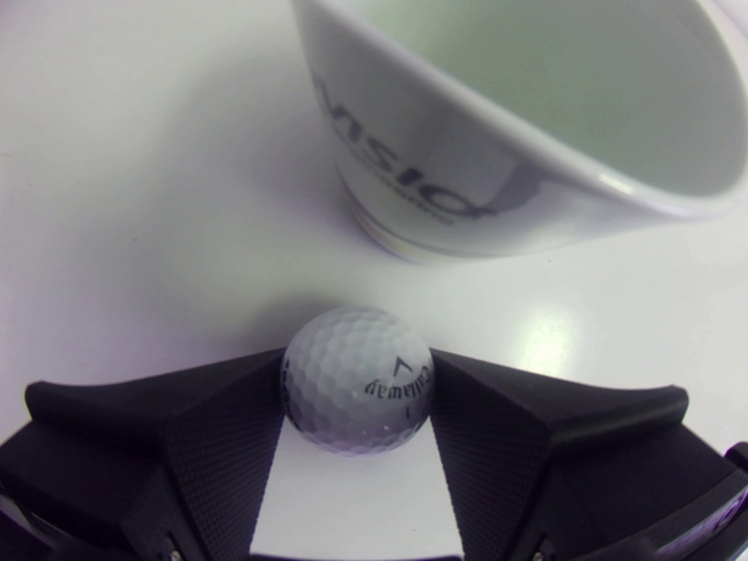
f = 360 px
As far as I can tell, the white ceramic cup at (469, 172) is 3.4 cm from the camera.
The range from the camera to the pale grey table at (72, 233) is 12.1 cm.
Measured point to point, the white ceramic cup at (469, 172) and the white dimpled golf ball at (356, 386) are 8.1 cm apart.
The estimated width of the white dimpled golf ball at (356, 386) is 4.9 cm.
